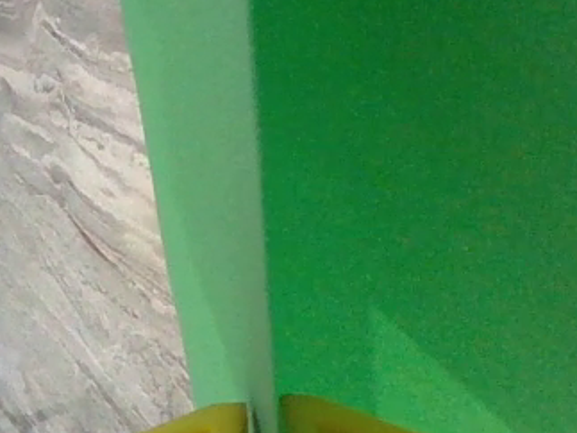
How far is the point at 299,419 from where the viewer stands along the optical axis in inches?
3.33

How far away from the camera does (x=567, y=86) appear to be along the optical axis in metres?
0.07

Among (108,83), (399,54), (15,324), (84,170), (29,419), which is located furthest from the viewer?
(29,419)

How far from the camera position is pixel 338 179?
94 millimetres

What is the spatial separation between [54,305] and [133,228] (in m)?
0.08

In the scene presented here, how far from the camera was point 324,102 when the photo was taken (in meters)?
0.09

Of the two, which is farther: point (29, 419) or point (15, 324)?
point (29, 419)

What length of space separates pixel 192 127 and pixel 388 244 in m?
0.05

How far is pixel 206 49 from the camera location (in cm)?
10.7

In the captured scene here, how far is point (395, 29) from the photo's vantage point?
82 millimetres

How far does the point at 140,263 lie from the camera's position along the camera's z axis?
17.4 centimetres

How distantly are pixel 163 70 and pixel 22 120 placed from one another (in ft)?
0.31

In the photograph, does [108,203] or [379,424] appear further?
[108,203]

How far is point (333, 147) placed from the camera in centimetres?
9.2

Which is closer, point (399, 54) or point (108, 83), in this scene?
point (399, 54)

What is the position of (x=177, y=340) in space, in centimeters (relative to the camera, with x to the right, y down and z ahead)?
(-2.7, 3.0, 17.2)

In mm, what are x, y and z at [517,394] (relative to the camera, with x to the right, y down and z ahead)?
(29, 23, 92)

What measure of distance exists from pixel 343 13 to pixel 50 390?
224 mm

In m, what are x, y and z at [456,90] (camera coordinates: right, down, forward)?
(0.019, -0.015, 0.081)

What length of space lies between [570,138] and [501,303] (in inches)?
0.91

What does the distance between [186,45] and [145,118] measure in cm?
3.7

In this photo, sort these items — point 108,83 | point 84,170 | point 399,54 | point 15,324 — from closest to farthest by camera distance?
point 399,54 → point 108,83 → point 84,170 → point 15,324

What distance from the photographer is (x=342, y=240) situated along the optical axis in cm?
9.7
